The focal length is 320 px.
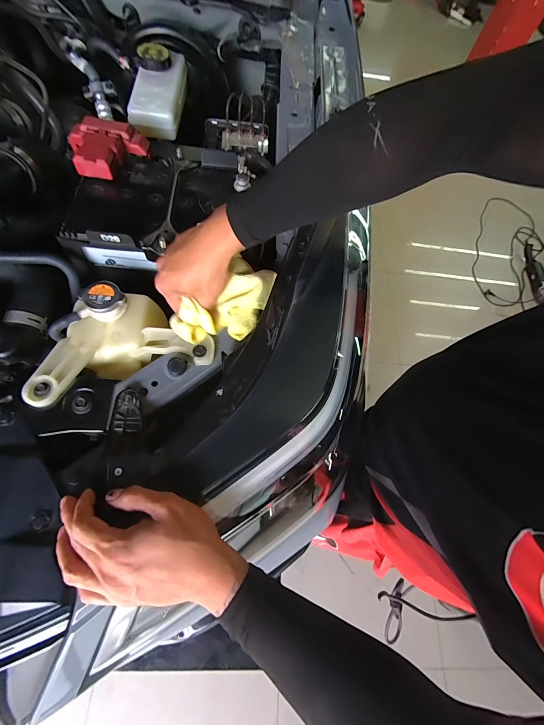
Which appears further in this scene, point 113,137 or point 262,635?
point 113,137

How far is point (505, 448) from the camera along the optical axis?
0.225 metres

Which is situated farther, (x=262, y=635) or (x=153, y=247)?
(x=153, y=247)

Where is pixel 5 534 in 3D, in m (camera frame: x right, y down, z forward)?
(-0.257, 0.166, 0.305)

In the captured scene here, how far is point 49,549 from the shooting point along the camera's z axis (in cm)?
30.1

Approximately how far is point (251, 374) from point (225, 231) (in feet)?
0.492

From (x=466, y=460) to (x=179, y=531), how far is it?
242 millimetres

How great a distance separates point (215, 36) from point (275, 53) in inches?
6.94

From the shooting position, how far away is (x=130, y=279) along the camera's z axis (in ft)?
1.595

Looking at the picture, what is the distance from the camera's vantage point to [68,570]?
27.1cm

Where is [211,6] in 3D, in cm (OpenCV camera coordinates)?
(-12.0, -70.6, 62.7)

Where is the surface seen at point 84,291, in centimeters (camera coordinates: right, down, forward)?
(-24.0, -9.1, 40.6)

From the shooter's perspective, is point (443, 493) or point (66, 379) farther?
point (66, 379)

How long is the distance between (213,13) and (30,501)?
913 millimetres

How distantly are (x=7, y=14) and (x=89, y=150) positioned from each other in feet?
1.877

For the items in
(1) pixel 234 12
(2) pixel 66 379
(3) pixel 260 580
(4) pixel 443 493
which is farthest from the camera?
(1) pixel 234 12

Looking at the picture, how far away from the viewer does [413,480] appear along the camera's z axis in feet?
1.046

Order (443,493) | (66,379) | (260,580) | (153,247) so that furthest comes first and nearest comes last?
(153,247) > (66,379) > (260,580) > (443,493)

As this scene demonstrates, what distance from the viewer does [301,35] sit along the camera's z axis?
0.623 m

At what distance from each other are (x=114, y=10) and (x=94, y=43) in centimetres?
16.2

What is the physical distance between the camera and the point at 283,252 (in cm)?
47.7

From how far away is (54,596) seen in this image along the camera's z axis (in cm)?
28.8

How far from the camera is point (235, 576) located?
10.72 inches
